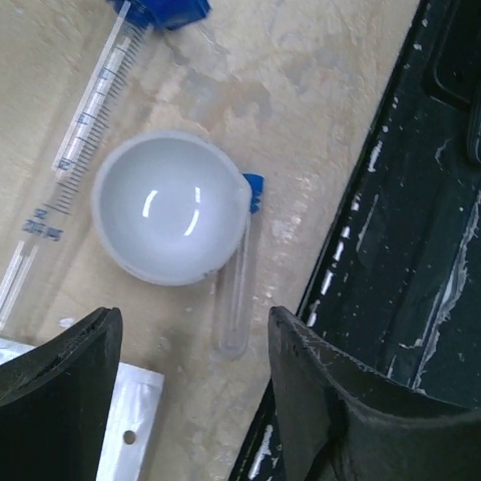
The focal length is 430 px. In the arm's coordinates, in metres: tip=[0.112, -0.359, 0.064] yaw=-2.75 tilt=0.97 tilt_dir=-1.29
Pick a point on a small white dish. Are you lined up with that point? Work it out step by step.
Small white dish: pixel (172, 189)
Spot straight below the gripper: (180, 309)
Offset right in the picture: about -0.006 m
Offset up in the picture: about 0.052 m
Picture right, in the arm's axes = (cos(yaw), sin(yaw)) = (cos(-2.75), sin(-2.75)) = (-0.924, -0.382)
Picture up, in the arm's axes = (-sin(yaw), cos(yaw)) = (0.382, -0.924)
Move = offset right * picture right + offset up * picture up = -0.006 * (-0.924, -0.382) + 0.052 * (0.382, -0.924) = (0.025, -0.046) m
New position = tip + move = (0.112, -0.359) + (0.025, -0.046) = (0.137, -0.405) m
Distance to move = sqrt(0.025^2 + (-0.046)^2) = 0.052 m
Lined up (within 0.02 m)? 0.052 >= 0.02, so no
